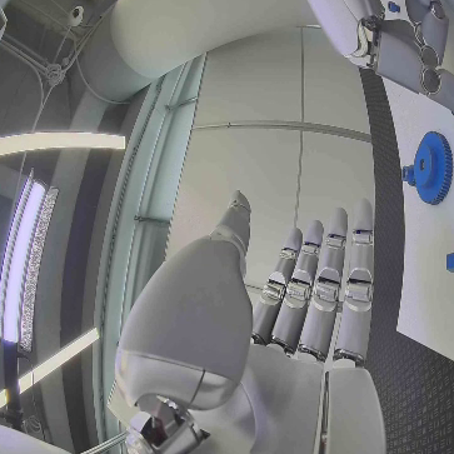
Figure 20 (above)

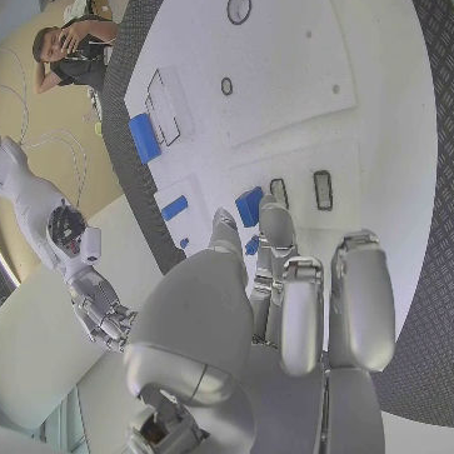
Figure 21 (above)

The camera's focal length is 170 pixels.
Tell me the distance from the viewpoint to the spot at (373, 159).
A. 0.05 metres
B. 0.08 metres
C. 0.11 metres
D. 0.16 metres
B
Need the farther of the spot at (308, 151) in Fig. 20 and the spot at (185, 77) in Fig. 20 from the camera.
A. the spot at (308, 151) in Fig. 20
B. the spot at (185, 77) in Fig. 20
B
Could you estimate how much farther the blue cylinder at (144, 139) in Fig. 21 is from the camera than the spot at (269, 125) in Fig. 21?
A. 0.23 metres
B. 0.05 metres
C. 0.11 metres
C
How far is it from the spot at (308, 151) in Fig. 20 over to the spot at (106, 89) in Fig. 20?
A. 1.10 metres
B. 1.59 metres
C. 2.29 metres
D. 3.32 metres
C
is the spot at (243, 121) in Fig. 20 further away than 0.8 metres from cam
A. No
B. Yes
B
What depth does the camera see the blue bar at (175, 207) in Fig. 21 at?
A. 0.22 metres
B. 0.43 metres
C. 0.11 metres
A
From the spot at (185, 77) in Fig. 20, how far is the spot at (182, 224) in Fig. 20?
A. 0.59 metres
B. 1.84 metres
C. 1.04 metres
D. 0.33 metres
B
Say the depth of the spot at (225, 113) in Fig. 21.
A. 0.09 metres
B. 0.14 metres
B
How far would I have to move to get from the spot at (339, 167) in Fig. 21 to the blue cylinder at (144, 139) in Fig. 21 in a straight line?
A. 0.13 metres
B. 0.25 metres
B
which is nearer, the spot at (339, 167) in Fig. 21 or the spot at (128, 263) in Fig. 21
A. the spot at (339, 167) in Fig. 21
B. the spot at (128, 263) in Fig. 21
A
